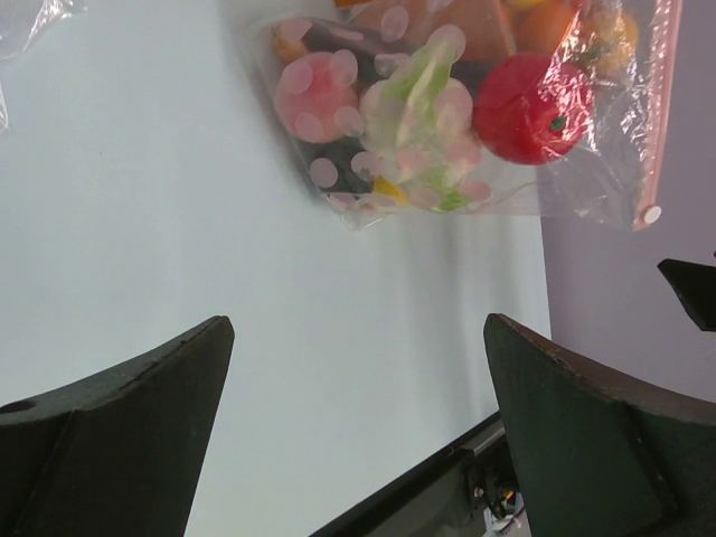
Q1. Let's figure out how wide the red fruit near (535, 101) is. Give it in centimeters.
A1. The red fruit near (535, 101): about 7.9 centimeters.

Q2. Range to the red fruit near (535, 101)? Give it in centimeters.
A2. Approximately 29.0 centimeters.

